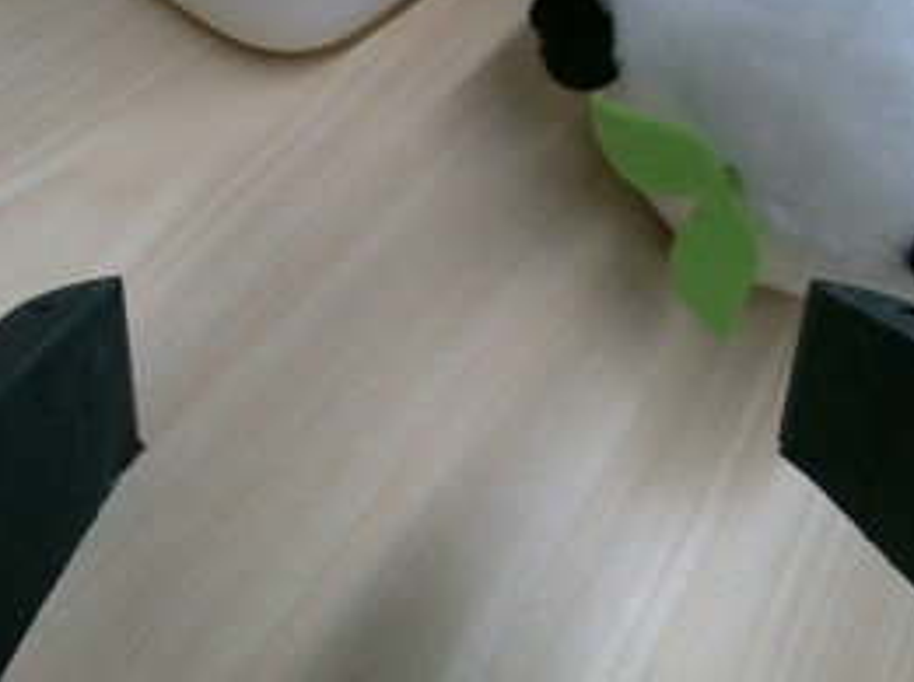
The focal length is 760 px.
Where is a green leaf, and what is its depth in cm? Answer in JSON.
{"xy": [716, 250], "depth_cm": 16.8}
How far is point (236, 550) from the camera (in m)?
0.154
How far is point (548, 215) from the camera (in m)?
0.210
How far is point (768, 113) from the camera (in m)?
0.150
